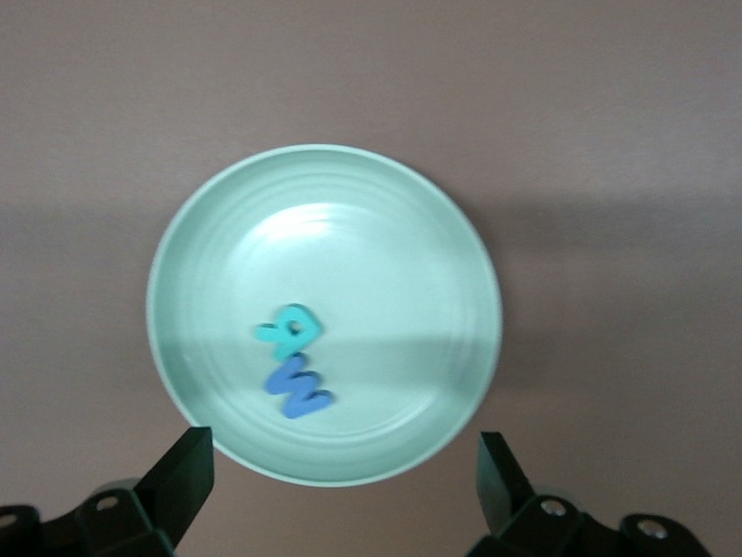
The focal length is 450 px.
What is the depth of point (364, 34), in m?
0.249
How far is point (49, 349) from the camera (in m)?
0.293
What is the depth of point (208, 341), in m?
0.277
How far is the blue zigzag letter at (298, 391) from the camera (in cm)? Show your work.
Physical span ≈ 3.5 cm
Edge pixels: (280, 366), (313, 411)
Span in the image = √((313 - 280)² + (411 - 366)²) = 56 px
Distance = focal length · physical span / span in the image = 450 · 3.5 / 56 = 28.1 cm
